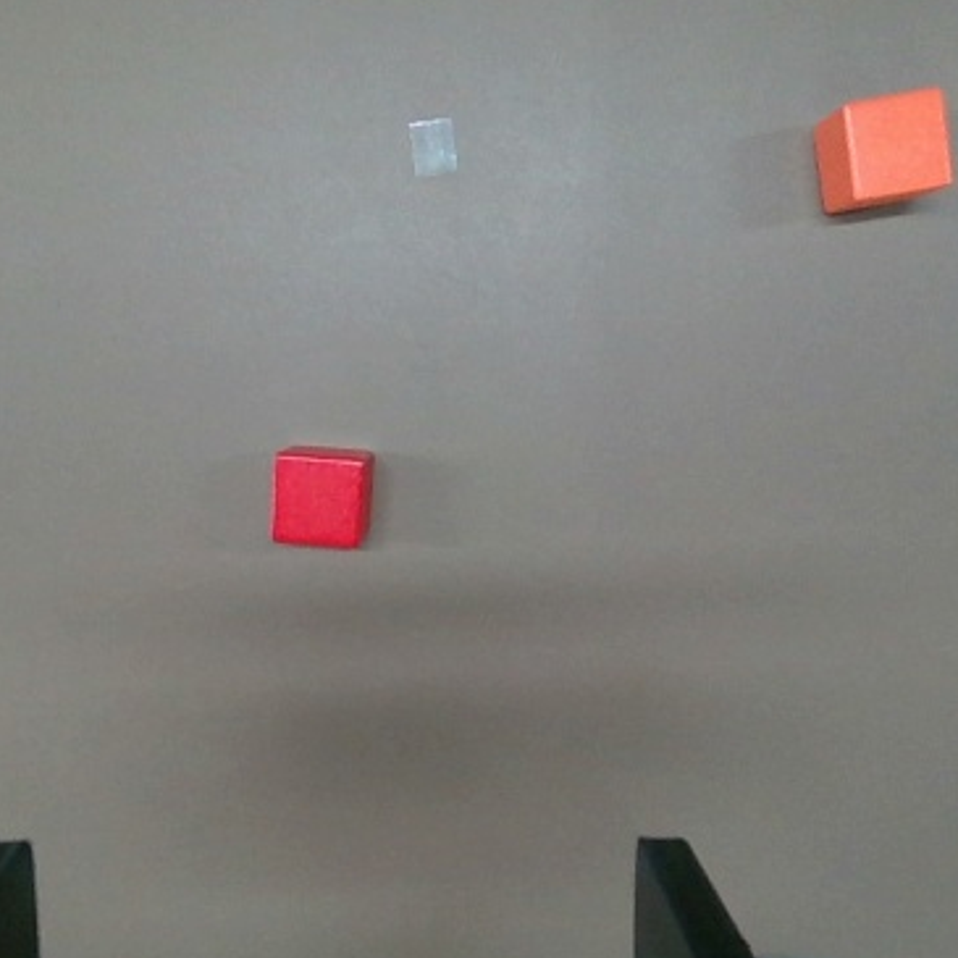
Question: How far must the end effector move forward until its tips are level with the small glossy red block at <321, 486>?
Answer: ~386 millimetres.

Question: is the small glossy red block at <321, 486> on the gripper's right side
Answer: No.

